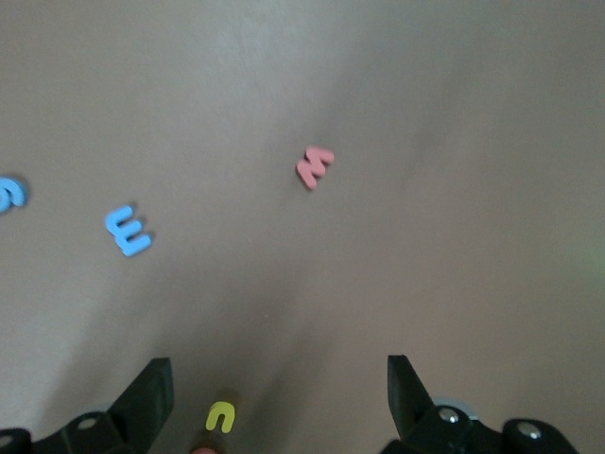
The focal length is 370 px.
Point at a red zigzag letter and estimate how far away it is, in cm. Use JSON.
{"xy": [309, 169], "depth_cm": 31.8}
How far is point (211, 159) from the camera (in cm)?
30.8
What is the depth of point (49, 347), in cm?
29.9
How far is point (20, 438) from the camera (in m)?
0.10
